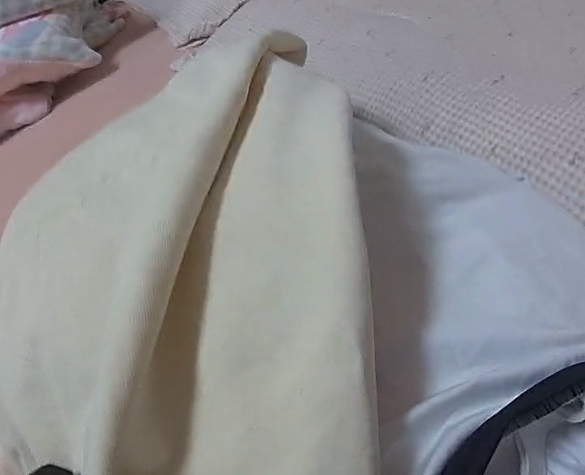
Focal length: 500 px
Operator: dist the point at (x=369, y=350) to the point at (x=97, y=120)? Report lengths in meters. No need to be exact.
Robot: Looks like 0.57 m.
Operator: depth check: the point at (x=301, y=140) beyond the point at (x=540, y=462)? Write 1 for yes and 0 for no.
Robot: 1
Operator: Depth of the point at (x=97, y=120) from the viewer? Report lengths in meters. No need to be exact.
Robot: Close to 0.59 m.
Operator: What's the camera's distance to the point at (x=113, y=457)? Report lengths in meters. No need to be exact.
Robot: 0.12 m from the camera.
